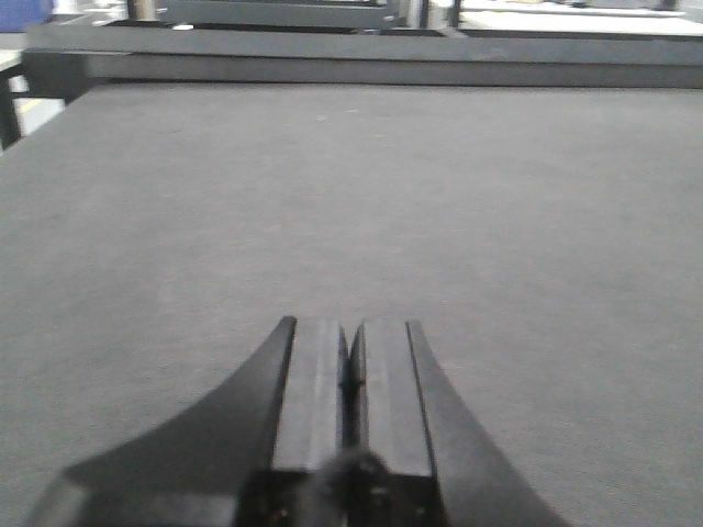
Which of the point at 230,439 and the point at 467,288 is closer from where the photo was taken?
the point at 230,439

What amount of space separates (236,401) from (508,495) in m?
0.041

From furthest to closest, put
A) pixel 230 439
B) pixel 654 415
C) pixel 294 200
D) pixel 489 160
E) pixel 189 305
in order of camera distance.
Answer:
pixel 489 160, pixel 294 200, pixel 189 305, pixel 654 415, pixel 230 439

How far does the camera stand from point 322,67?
914 mm

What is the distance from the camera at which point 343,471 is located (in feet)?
0.244

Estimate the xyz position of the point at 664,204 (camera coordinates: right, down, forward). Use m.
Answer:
(0.325, -0.035, 0.544)

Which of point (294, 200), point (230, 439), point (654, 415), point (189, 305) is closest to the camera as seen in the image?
point (230, 439)

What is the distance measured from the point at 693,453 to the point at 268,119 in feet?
2.043

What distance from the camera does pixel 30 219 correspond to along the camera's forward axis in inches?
18.39

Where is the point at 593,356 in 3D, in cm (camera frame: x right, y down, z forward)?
(15.3, 7.0, 32.7)

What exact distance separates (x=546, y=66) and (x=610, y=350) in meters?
0.741

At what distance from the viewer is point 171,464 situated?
66mm

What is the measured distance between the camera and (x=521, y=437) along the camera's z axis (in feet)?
0.882

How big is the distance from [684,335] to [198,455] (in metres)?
0.377

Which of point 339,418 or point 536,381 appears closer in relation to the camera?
point 339,418

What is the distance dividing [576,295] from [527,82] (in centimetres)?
66.4

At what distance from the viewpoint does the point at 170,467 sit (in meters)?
0.065

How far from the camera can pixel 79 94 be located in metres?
0.897

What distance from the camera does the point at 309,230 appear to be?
0.465m

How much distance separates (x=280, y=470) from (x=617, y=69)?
107.8 centimetres

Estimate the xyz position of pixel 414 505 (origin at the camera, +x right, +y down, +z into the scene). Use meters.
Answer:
(0.010, 0.035, 0.071)

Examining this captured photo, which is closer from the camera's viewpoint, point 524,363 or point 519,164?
point 524,363

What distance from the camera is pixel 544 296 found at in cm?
38.4
